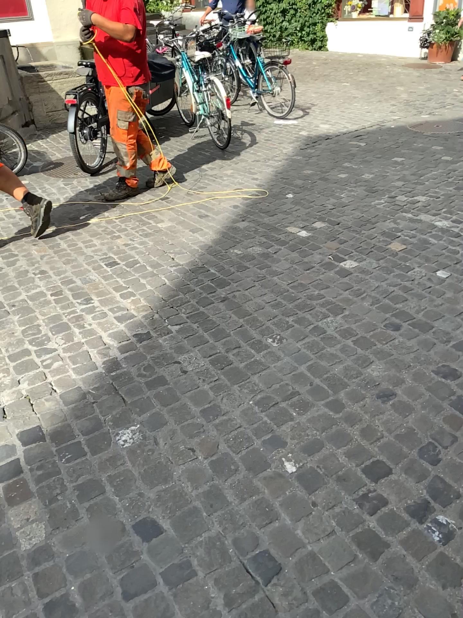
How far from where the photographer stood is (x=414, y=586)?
56.9 inches

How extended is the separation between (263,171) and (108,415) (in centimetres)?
325

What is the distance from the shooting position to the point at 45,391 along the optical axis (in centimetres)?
219

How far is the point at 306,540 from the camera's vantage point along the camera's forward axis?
1.57 m

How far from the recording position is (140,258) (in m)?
3.28

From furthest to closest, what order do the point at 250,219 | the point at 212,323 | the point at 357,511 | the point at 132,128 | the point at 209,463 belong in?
1. the point at 132,128
2. the point at 250,219
3. the point at 212,323
4. the point at 209,463
5. the point at 357,511

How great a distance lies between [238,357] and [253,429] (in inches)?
17.8

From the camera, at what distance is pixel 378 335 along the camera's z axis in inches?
96.7

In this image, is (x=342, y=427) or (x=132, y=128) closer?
(x=342, y=427)

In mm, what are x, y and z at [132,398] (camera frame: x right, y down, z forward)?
(-408, 400, 2137)

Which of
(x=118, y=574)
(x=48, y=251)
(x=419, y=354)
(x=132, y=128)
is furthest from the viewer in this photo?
(x=132, y=128)

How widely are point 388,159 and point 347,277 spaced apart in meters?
2.45

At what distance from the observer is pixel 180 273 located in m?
3.07

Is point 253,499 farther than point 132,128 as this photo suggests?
No

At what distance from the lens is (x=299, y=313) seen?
2637 millimetres

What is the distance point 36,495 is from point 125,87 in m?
3.27

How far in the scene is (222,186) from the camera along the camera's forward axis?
4438mm

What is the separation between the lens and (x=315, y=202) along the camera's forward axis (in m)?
3.99

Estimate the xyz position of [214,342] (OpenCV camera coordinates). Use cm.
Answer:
(-8, 19, 245)

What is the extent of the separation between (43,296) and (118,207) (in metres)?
1.43

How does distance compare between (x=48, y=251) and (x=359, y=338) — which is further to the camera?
(x=48, y=251)

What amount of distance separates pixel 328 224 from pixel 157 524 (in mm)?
2511

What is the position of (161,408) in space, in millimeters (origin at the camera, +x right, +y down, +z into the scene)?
(-280, 430, 2084)
